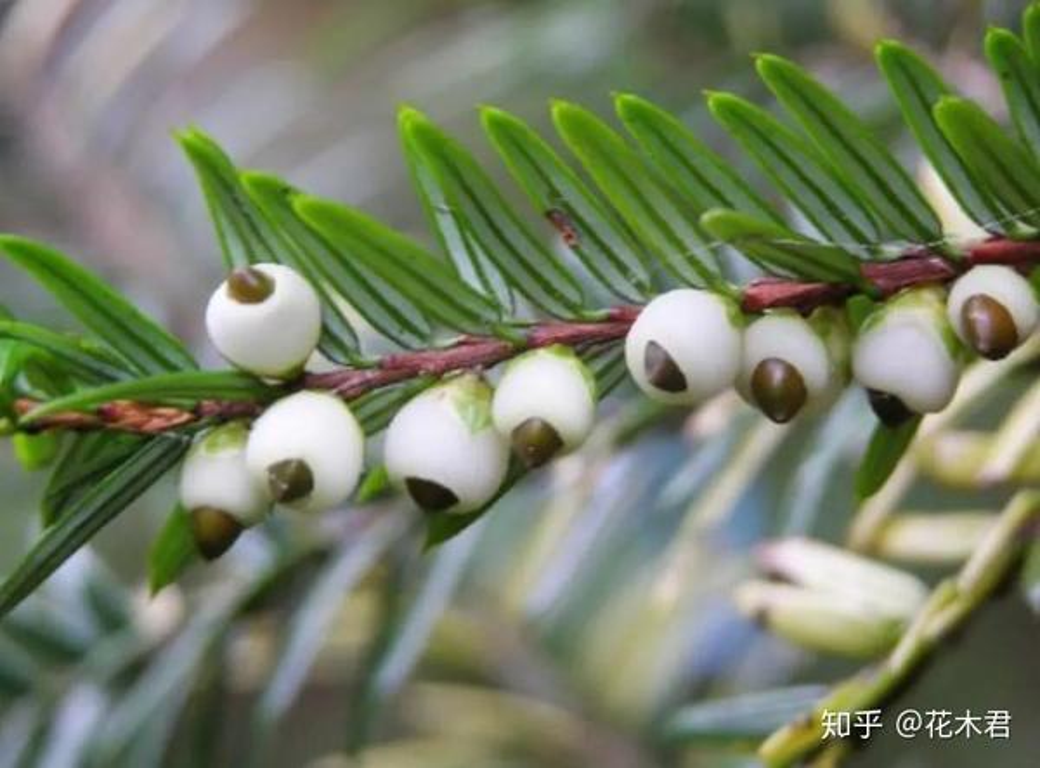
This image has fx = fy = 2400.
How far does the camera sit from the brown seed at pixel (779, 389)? About 0.189 m
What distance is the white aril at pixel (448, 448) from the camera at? About 0.187 m
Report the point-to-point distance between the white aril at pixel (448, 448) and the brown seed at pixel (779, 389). About 0.027 m
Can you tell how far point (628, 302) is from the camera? About 0.205 m
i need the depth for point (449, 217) About 0.204 m
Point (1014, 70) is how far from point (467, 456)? About 0.054 m
